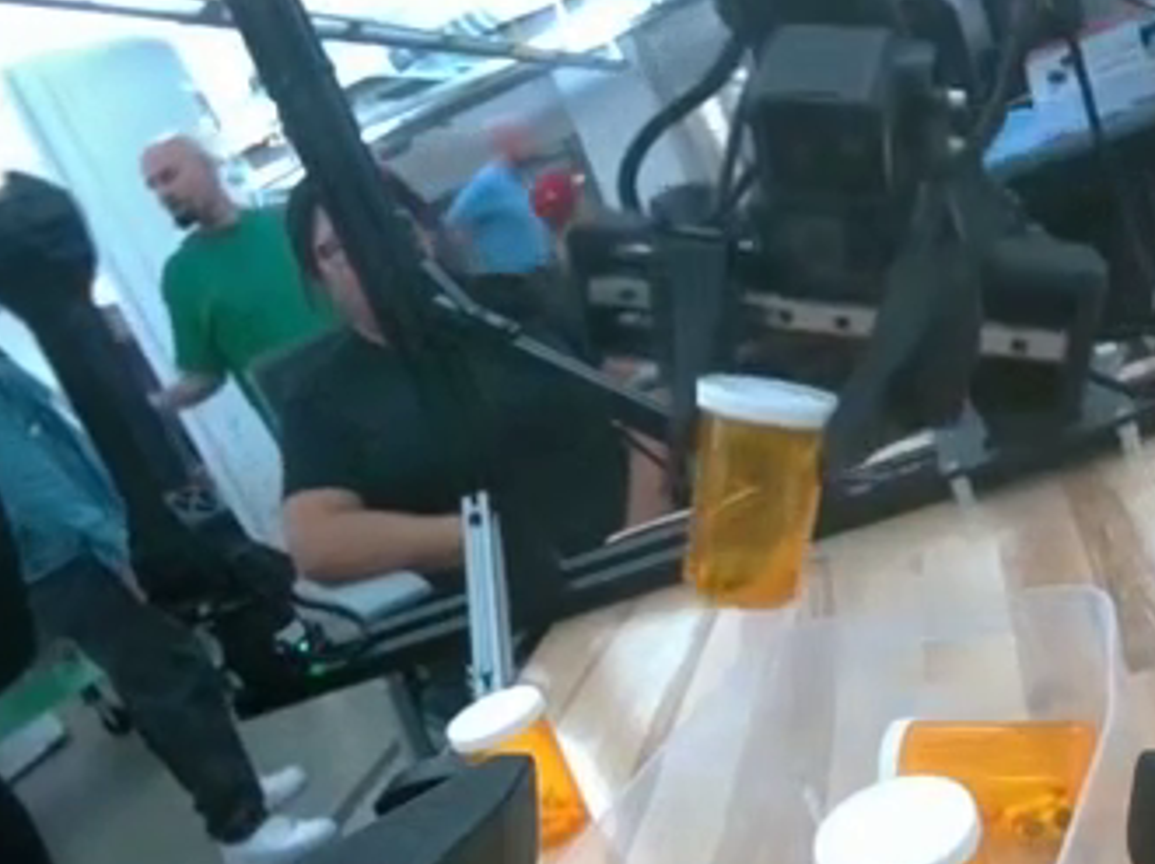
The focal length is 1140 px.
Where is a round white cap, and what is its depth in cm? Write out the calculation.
Position in the image: (775, 404)
Endpoints: (696, 390), (831, 413)
Apparent size = sqrt((831 - 696)^2 + (413 - 390)^2) = 137 px
True size: about 4.0 cm
Distance = focal length * true size / apparent size = 1140 * 4.0 / 137 = 33.3 cm
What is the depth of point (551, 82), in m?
4.177
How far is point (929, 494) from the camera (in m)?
0.752
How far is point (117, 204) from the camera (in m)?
3.567
